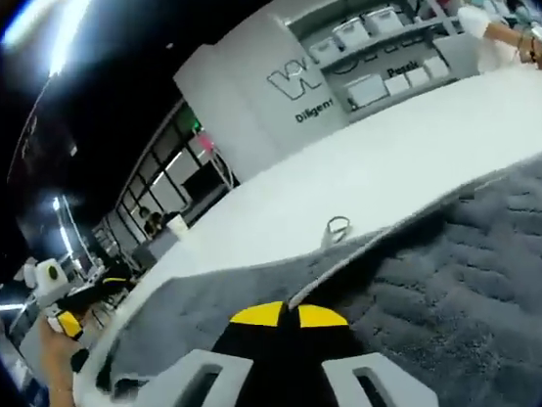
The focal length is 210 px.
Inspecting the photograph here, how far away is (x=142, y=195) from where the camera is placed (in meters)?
4.64

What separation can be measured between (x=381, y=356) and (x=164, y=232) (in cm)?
252.5

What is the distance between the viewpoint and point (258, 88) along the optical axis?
238.3cm

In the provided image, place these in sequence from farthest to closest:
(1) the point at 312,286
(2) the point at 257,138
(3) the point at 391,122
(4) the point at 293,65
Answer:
(2) the point at 257,138 > (4) the point at 293,65 > (3) the point at 391,122 > (1) the point at 312,286

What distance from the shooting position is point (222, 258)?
0.33m

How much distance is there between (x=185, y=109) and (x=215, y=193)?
1893 millimetres

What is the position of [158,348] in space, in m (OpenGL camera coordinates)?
(-0.128, -0.160, -0.163)

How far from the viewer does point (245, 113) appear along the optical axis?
2488 millimetres

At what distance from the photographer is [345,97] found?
78.39 inches

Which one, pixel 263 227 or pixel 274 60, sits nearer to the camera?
pixel 263 227

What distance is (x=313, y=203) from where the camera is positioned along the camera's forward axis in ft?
1.02

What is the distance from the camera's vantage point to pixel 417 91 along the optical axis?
1423 millimetres

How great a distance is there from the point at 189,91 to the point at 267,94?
1.15 metres

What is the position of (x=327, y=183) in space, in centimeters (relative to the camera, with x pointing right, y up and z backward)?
(9.8, 3.5, -35.3)

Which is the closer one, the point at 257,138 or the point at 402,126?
the point at 402,126

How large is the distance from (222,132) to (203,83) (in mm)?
779

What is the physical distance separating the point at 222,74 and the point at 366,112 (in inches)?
73.72

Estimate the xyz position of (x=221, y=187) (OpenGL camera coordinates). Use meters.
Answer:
(-0.694, 0.227, -2.847)

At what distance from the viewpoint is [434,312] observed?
0.07 meters

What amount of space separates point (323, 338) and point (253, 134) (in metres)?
2.70

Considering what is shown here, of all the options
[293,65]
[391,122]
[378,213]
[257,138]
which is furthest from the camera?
[257,138]

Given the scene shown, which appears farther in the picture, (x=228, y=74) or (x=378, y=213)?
(x=228, y=74)

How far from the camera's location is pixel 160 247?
7.699 ft
